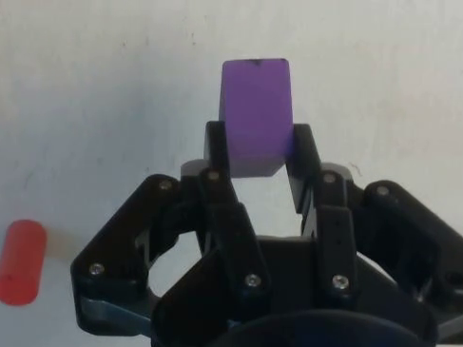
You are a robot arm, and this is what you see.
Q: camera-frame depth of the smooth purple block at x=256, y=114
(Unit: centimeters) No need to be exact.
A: 21 centimeters
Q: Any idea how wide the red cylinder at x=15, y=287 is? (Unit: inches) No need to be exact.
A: 1 inch
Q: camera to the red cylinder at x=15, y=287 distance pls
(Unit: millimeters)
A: 370 millimeters
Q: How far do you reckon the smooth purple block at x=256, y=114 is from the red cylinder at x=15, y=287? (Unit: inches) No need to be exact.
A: 9 inches
